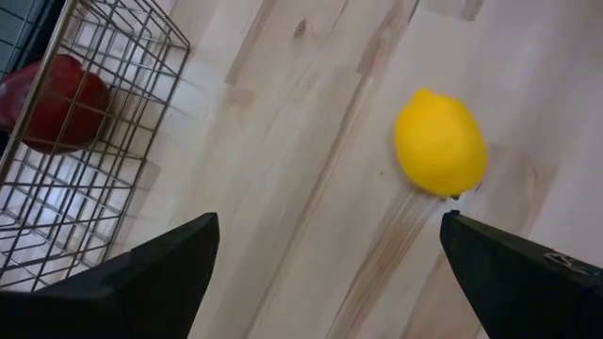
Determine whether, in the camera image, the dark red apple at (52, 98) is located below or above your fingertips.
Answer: In the camera image, the dark red apple at (52, 98) is above the fingertips.
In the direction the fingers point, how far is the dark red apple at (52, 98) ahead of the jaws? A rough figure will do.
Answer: 6 inches.
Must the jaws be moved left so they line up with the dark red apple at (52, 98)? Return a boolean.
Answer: True
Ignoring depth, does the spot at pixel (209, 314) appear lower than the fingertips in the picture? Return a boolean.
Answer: True.
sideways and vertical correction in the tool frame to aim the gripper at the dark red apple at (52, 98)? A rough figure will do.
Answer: 9 inches left; 1 inch up.
